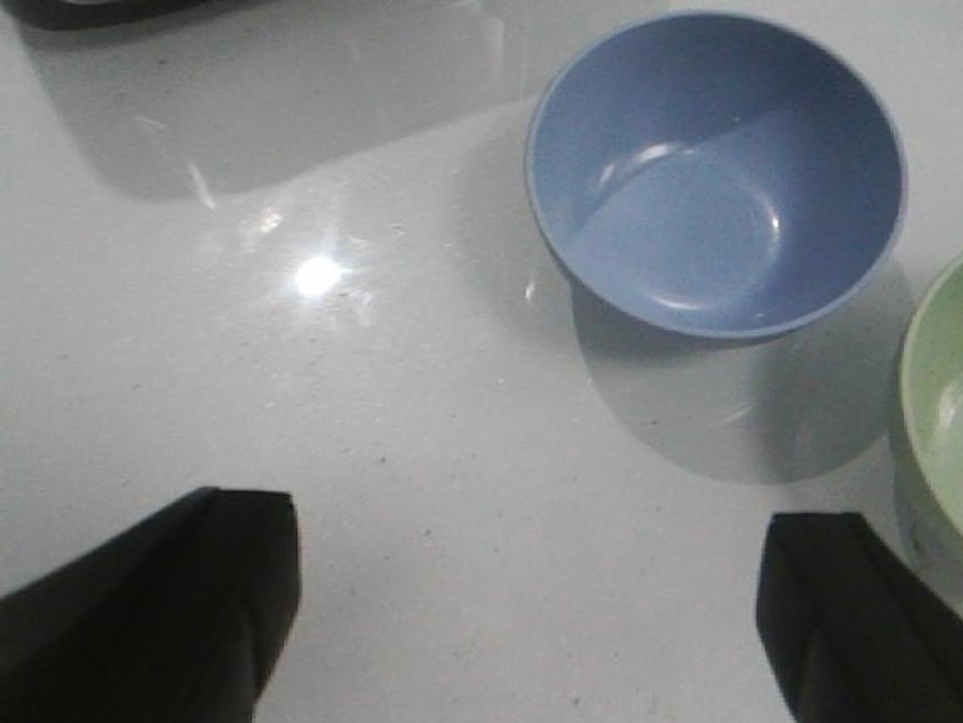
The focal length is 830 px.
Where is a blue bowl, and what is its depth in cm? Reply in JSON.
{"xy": [716, 173], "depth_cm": 35.6}
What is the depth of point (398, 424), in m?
0.321
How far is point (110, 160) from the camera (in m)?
0.361
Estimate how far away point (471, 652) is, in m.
0.292
